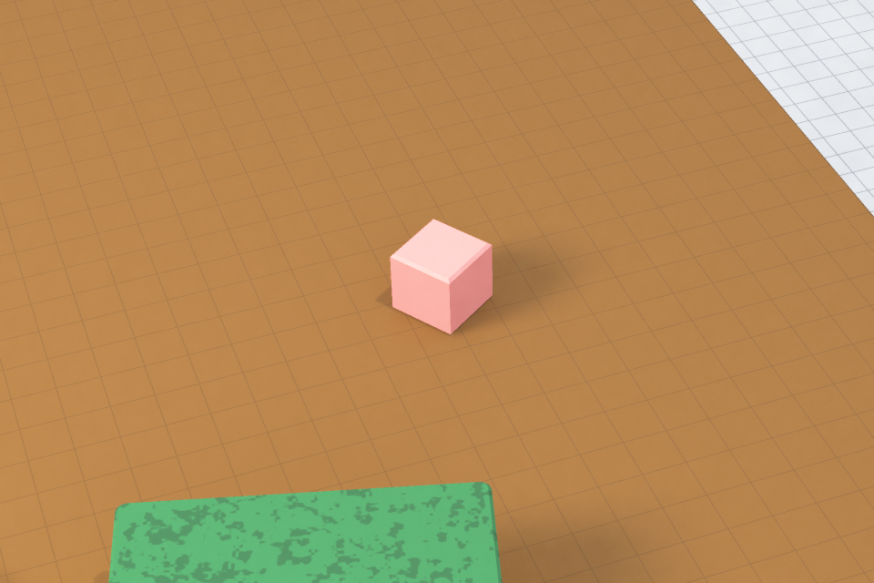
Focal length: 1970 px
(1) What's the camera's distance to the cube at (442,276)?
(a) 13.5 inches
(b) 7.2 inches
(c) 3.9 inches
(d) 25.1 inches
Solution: d
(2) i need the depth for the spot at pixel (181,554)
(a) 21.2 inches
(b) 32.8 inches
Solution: a
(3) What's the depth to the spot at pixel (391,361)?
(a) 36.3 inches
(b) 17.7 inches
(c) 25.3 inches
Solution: c
